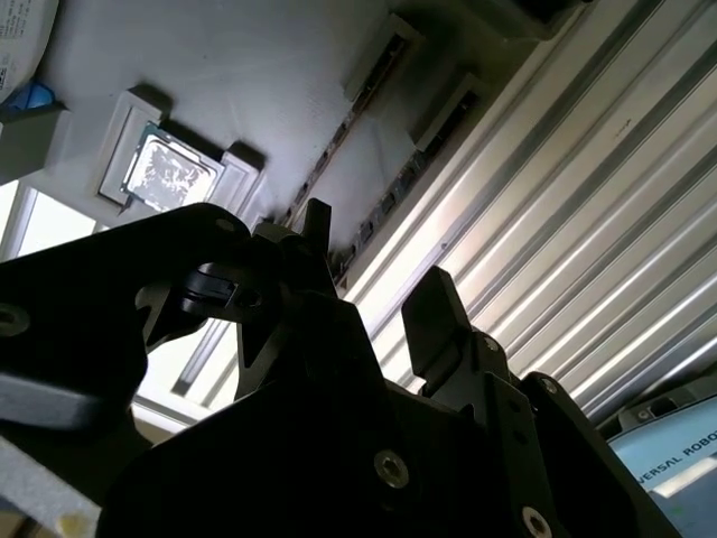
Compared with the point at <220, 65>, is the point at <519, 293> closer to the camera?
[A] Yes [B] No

[B] No

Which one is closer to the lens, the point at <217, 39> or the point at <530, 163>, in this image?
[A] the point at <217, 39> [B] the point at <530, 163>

[A] the point at <217, 39>

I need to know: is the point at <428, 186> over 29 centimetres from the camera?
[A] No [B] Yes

[A] No

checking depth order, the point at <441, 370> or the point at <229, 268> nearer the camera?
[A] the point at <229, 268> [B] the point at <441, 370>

[A] the point at <229, 268>

